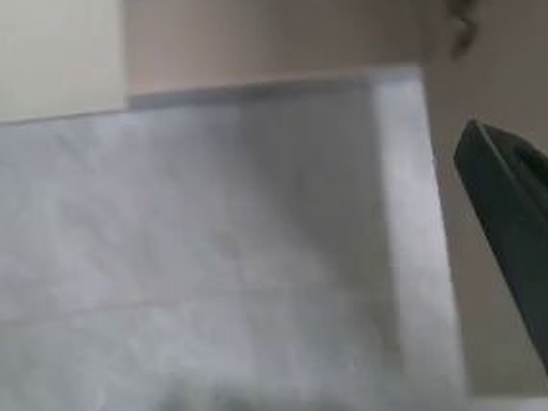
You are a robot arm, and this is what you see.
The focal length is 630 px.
range to the spot at pixel (177, 325): 0.810 m
range the spot at pixel (129, 231) to the spot at pixel (398, 315): 0.385 m
the spot at pixel (66, 225) range from camera: 0.793 m
the spot at pixel (133, 24) camera distance: 0.735 m
distance from camera to the spot at pixel (398, 315): 0.886 m
the spot at pixel (266, 323) z distance from camera: 0.838 m
the spot at pixel (400, 400) observed depth: 0.869 m
dist the spot at pixel (66, 225) to the spot at pixel (400, 400): 0.504 m
